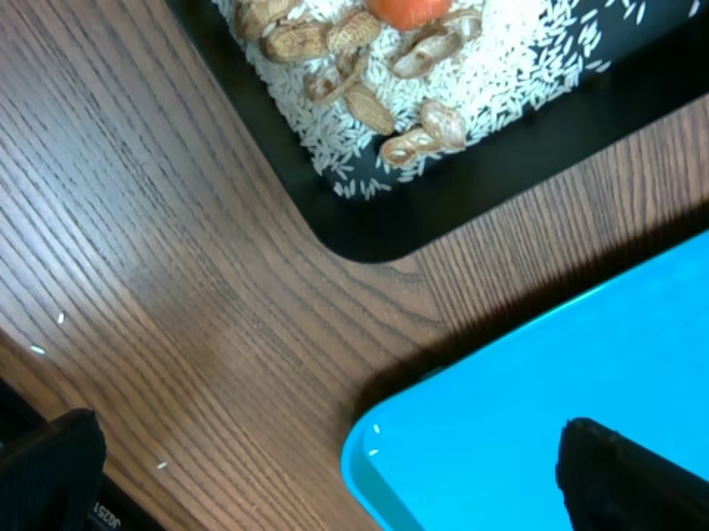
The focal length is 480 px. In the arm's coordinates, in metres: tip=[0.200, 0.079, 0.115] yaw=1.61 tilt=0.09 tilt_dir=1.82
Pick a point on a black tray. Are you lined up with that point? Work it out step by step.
Black tray: pixel (680, 64)
Going straight down, the gripper lands at: (306, 224)
Error right in the picture: about 0.133 m
Error up in the picture: about 0.067 m
Picture right, in the arm's axes = (cos(yaw), sin(yaw)) = (cos(1.61), sin(1.61)) = (-0.039, 0.999)
Picture up, in the arm's axes = (-sin(yaw), cos(yaw)) = (-0.999, -0.039)
Move = error right * picture right + error up * picture up = 0.133 * (-0.039, 0.999) + 0.067 * (-0.999, -0.039) = (-0.072, 0.130) m
Target = tip + move = (0.200, 0.079) + (-0.072, 0.130) = (0.128, 0.209) m
Distance to move = sqrt((-0.072)^2 + 0.130^2) = 0.149 m
Lined up (within 0.02 m)? 0.149 >= 0.02, so no
